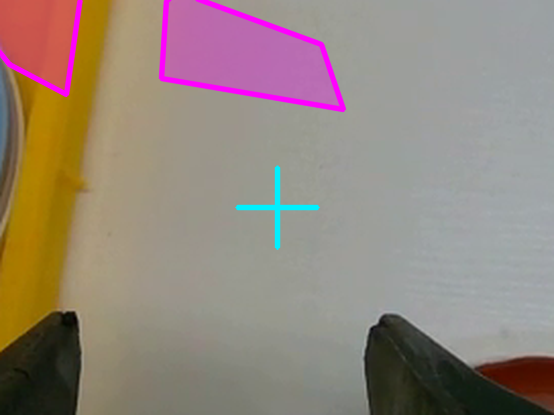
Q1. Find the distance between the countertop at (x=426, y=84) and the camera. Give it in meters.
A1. Approximately 0.364 metres.

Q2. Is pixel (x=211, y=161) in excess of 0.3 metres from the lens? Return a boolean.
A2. True

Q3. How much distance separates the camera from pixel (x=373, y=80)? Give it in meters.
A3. Approximately 0.368 metres.

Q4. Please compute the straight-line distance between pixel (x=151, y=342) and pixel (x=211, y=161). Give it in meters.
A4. Approximately 0.086 metres.

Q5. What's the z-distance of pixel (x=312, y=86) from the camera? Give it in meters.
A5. Approximately 0.372 metres.

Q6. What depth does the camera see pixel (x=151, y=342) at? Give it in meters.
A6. Approximately 0.349 metres.

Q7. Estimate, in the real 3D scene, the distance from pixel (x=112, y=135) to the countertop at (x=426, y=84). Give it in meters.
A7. Approximately 0.147 metres.

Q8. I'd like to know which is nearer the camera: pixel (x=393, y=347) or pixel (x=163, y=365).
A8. Pixel (x=393, y=347).

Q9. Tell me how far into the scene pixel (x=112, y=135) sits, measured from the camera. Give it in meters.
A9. Approximately 0.379 metres.

